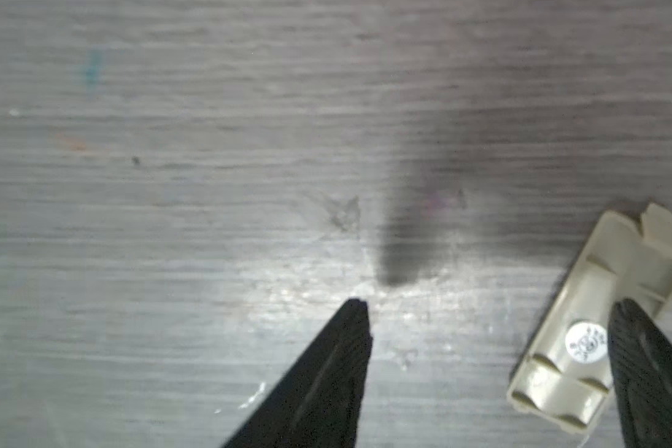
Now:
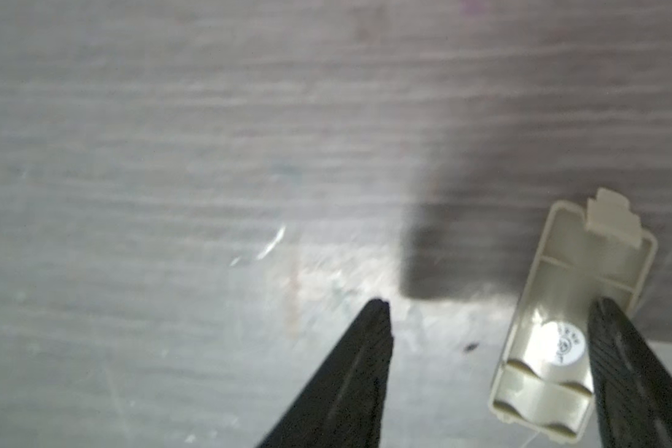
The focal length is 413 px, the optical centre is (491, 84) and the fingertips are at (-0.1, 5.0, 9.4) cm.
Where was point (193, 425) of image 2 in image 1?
out of view
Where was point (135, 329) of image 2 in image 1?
out of view
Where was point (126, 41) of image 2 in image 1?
[102, 222]
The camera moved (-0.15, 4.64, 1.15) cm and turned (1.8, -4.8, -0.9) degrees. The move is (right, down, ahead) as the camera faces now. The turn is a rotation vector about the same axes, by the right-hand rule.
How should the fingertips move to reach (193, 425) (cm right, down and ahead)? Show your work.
Same point in image 1: out of view, so can't triangulate
Depth by eye ~ 12.5 cm
Right of the camera ~ -9.0 cm
Down from the camera ~ 9.7 cm
From the fingertips = (right, down, depth) - fingertips = (-9.0, 9.7, 12.5) - (-0.1, 5.0, 9.4) = (-8.9, 4.7, 3.1) cm
Between the fingers? no
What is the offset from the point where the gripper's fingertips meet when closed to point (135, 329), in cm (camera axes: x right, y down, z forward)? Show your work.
Same point in image 1: out of view, so can't triangulate
Depth by eye ~ 12.1 cm
Right of the camera ~ -10.4 cm
Down from the camera ~ 6.7 cm
From the fingertips = (right, down, depth) - fingertips = (-10.4, 6.7, 12.1) - (-0.1, 5.0, 9.4) = (-10.3, 1.7, 2.7) cm
Between the fingers? no
